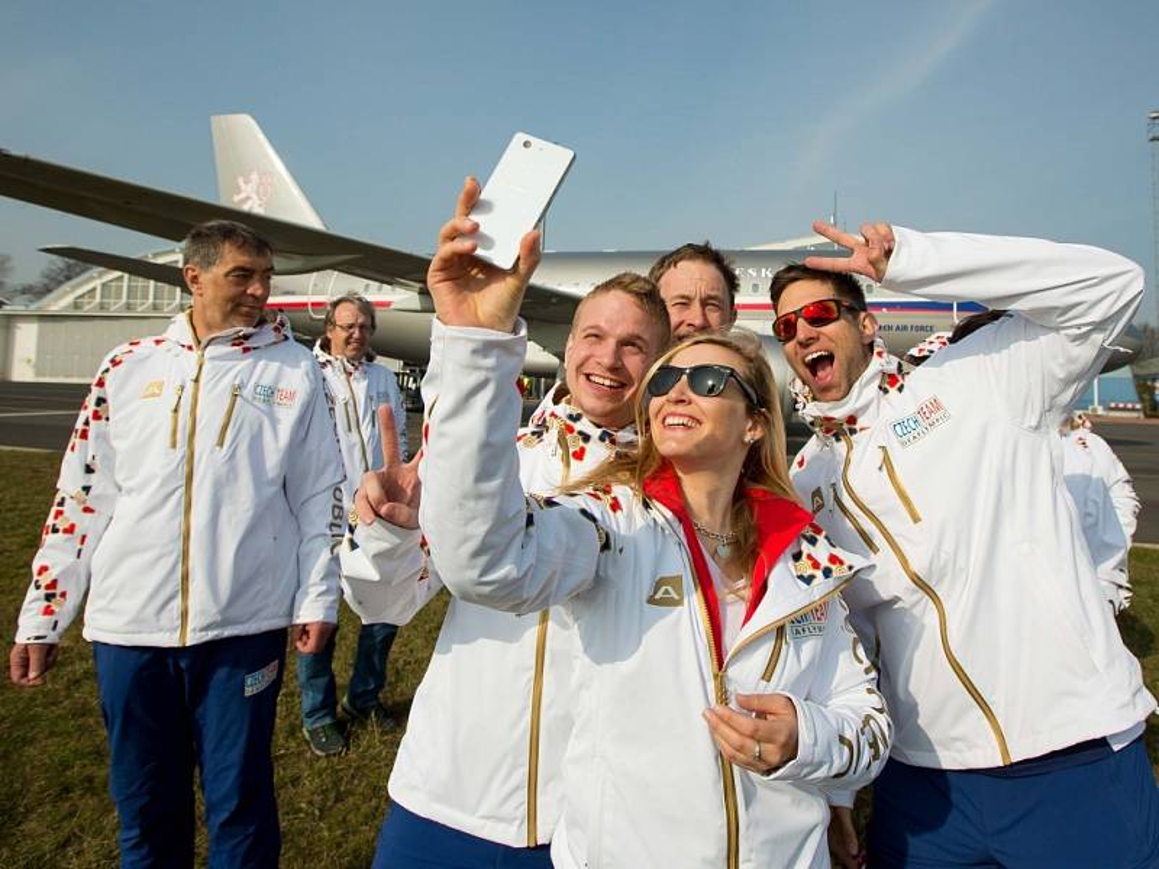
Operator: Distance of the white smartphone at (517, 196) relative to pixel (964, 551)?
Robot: It's about 84.1 centimetres.
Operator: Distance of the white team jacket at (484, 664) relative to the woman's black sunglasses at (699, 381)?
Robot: It's about 47.1 centimetres.
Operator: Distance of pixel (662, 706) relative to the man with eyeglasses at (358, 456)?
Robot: It's about 207.2 centimetres.
